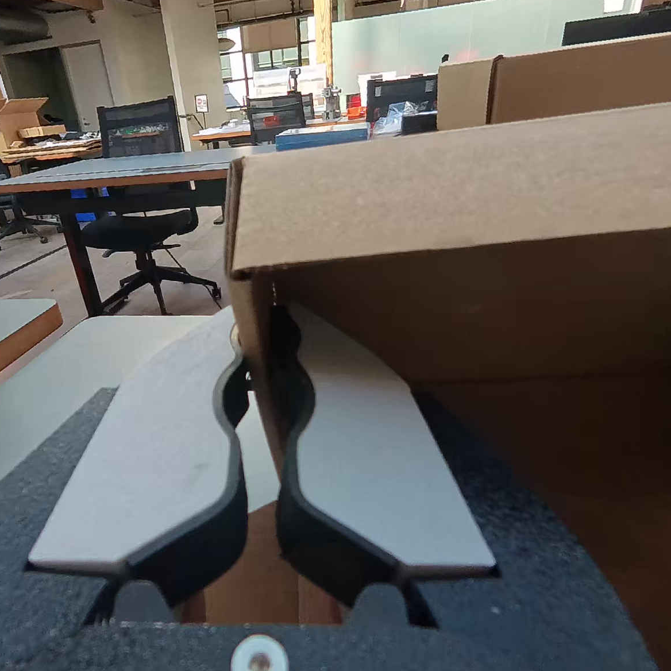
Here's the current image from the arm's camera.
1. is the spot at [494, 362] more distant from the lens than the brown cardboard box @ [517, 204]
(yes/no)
Yes.
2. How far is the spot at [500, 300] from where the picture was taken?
16.0 cm.
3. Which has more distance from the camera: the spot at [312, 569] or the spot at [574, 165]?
The spot at [574, 165].
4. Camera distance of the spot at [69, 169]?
196.4 cm.
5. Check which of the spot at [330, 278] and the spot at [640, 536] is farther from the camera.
The spot at [640, 536].
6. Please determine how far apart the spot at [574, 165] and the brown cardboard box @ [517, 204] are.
1.5 cm.
